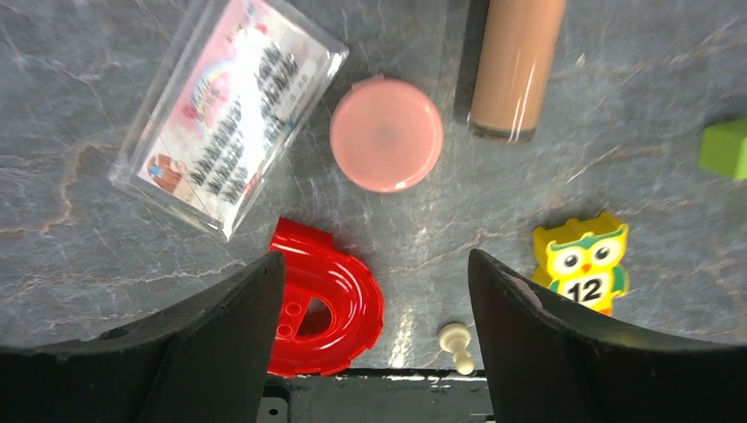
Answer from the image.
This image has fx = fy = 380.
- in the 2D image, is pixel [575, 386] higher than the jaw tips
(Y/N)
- N
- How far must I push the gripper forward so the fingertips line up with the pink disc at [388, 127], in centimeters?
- roughly 6.5 cm
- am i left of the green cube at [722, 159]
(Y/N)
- Y
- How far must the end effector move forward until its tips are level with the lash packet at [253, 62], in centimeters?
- roughly 8.6 cm
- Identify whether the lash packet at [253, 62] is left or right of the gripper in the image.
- left
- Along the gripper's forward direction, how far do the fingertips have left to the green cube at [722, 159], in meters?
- roughly 0.072 m
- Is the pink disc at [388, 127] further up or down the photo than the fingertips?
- up
